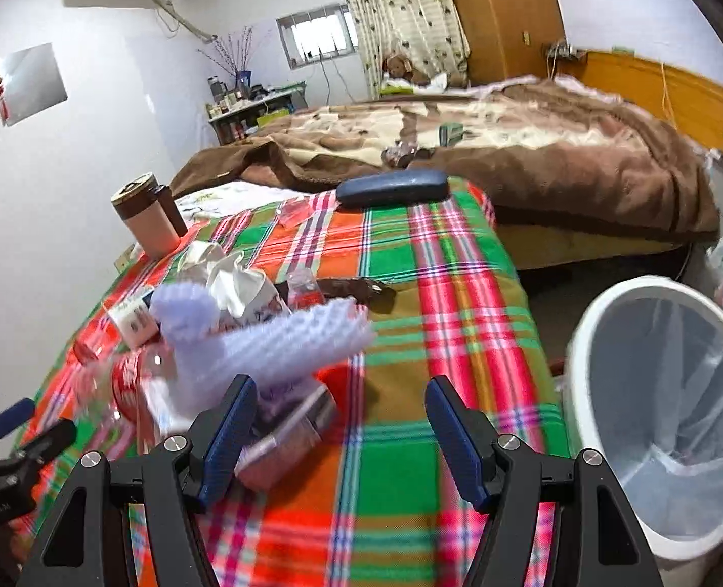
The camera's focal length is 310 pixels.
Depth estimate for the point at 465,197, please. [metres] around 0.365 metres
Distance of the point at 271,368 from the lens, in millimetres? around 145 millimetres
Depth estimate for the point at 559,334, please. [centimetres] around 73.0 centimetres
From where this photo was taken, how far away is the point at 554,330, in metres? around 0.743 metres
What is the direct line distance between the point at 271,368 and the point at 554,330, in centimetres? around 83.9 centimetres
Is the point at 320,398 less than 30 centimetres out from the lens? yes
